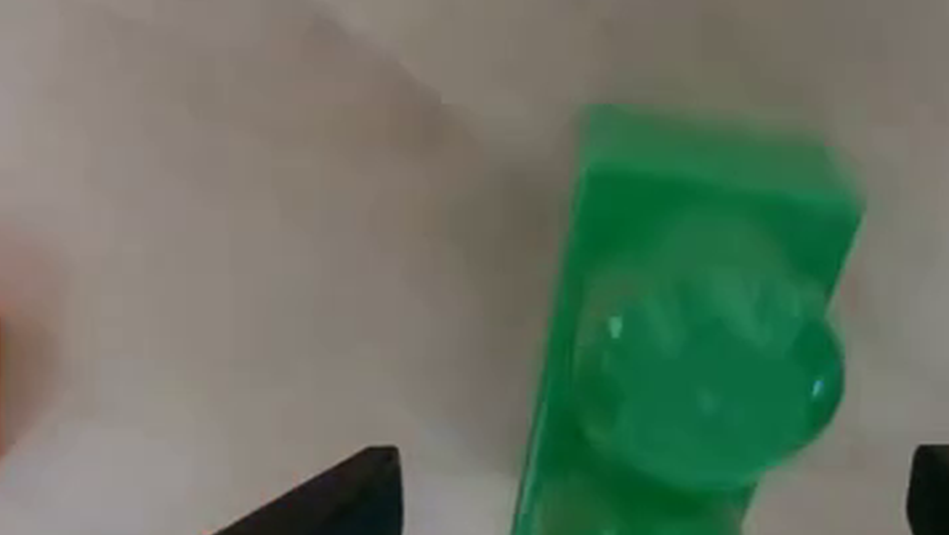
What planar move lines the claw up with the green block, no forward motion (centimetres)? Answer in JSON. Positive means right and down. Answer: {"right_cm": 0, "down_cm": -2}
